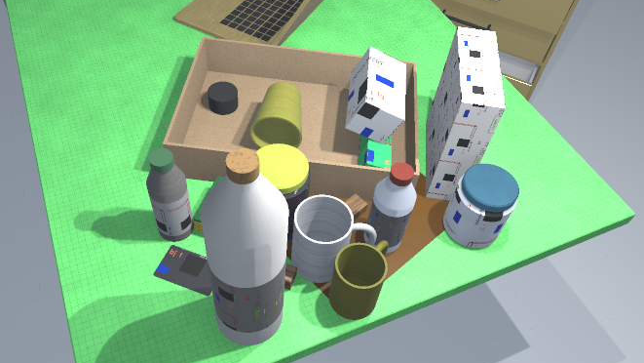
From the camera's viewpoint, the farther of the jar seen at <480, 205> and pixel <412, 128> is pixel <412, 128>.
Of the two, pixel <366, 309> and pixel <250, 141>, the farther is pixel <250, 141>.
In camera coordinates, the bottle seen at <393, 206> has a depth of 72.5 centimetres.
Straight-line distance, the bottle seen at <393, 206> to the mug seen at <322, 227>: 12.1 centimetres.
